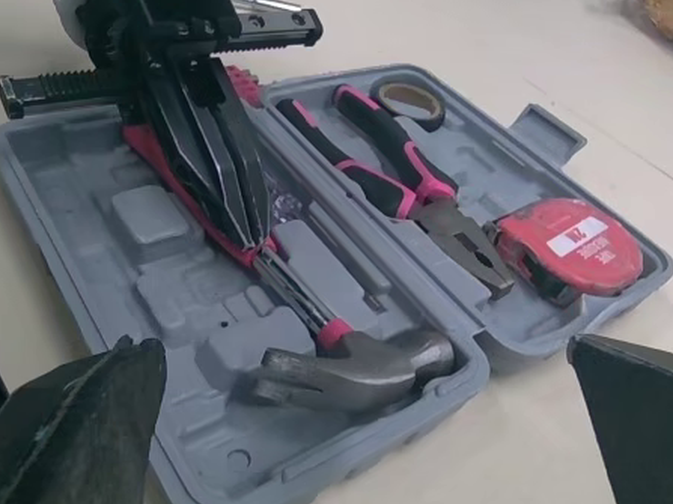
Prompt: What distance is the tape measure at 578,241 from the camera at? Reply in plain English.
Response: Looks like 27.7 centimetres.

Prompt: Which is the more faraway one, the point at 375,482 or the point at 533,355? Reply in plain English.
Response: The point at 533,355.

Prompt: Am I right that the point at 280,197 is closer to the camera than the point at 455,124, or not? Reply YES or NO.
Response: YES.

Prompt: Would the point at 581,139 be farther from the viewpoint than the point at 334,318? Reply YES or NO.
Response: YES.

